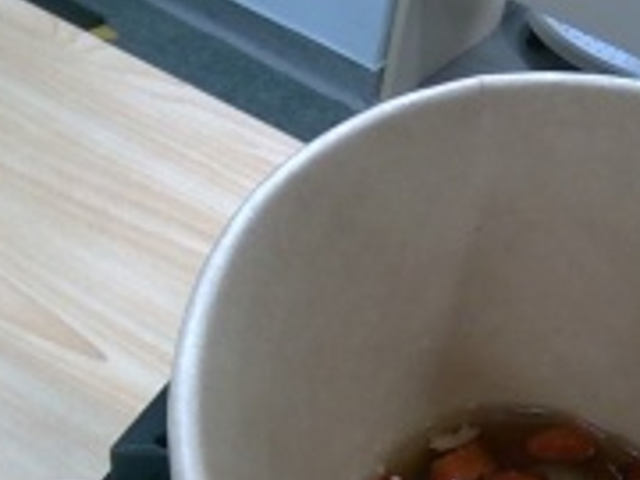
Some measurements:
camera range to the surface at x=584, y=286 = 0.111 meters.
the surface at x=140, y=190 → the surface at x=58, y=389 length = 0.127 meters.
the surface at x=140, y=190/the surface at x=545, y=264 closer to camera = The surface at x=545, y=264.
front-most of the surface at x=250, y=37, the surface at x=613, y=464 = The surface at x=613, y=464.
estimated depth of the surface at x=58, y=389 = 0.315 meters.
